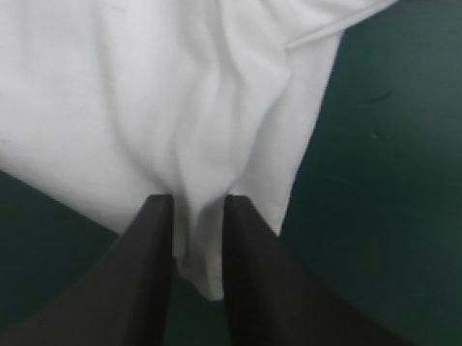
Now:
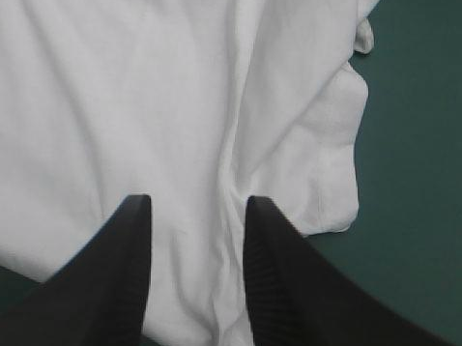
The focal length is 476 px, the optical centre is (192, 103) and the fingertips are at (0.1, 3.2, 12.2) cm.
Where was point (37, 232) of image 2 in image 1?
out of view
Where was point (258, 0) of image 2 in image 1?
out of view
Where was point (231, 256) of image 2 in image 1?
[220, 58]
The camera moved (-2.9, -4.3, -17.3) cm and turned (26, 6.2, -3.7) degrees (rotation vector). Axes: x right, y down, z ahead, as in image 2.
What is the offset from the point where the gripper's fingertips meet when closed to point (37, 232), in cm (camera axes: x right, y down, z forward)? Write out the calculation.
Match in image 1: out of view, so can't triangulate
Estimated depth: about 31.6 cm
Right of the camera = (x - centre x) * depth / focal length = (37 - 192) * 31.6 / 476 = -10.3 cm
Down from the camera = (y - centre y) * depth / focal length = (232 - 103) * 31.6 / 476 = 8.6 cm
From the fingertips = (right, down, depth) - fingertips = (-10.3, 8.6, 31.6) - (0.1, 3.2, 12.2) = (-10.4, 5.4, 19.4) cm
Between the fingers? no
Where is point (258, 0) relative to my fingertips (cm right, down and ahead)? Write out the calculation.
Match in image 1: out of view, so can't triangulate
Estimated depth: about 34.5 cm
Right of the camera = (x - centre x) * depth / focal length = (258 - 192) * 34.5 / 476 = 4.8 cm
Down from the camera = (y - centre y) * depth / focal length = (0 - 103) * 34.5 / 476 = -7.5 cm
From the fingertips = (right, down, depth) - fingertips = (4.8, -7.5, 34.5) - (0.1, 3.2, 12.2) = (4.7, -10.7, 22.3) cm
Between the fingers? no
